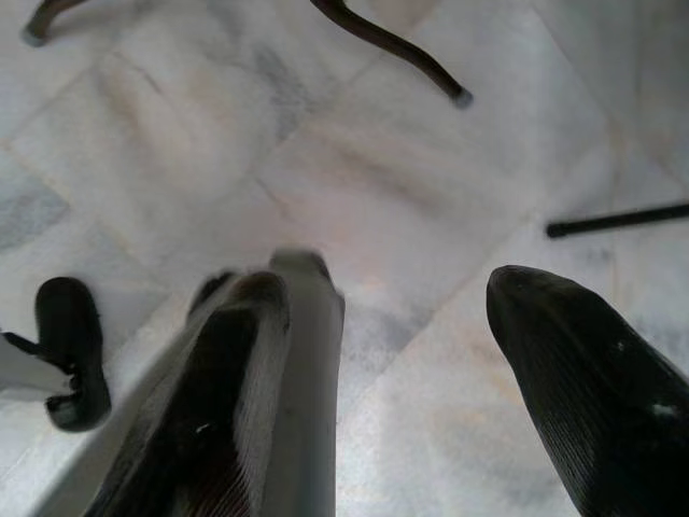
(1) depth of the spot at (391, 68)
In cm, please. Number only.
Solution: 65.4
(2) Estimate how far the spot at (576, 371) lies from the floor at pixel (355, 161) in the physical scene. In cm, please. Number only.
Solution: 58.9
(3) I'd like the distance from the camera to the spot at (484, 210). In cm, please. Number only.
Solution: 63.9
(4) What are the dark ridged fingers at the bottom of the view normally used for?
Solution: Gripping and holding objects
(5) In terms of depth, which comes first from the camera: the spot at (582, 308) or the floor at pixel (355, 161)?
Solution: spot at (582, 308)
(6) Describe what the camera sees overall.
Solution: The view looks down at a pale, marbled floor with diagonal seams. Large dark ridged fingers reach in from the bottom, with a grey bar beside the left one. Brown curved legs show at the top, a black rod comes in from the right, and a black rounded object sits at the left.
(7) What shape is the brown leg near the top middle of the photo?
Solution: It is a slim, curved bar that bends outward toward its tip.
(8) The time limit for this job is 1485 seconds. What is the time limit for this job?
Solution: The time limit is 1485 seconds.
